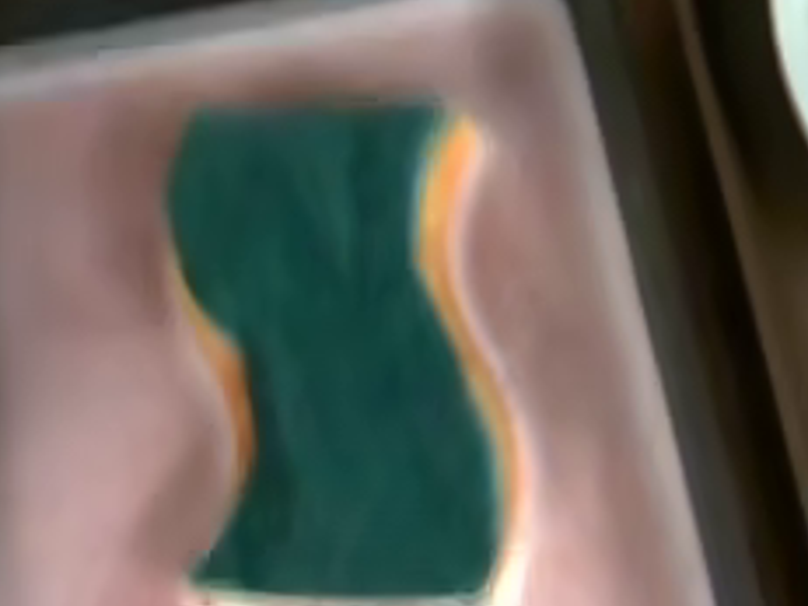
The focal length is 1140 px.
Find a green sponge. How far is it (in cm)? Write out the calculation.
Position in the image: (316, 190)
Opposite edges: (325, 109), (359, 605)
Size in pixels = sqrt((359 - 325)**2 + (605 - 109)**2) = 497 px
Physical size ~ 11.0 cm
Distance from the camera = focal length * physical size / size in pixels = 1140 * 11.0 / 497 = 25.2 cm
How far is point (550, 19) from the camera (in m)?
0.302
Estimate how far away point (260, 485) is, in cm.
24.0
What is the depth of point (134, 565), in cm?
26.0
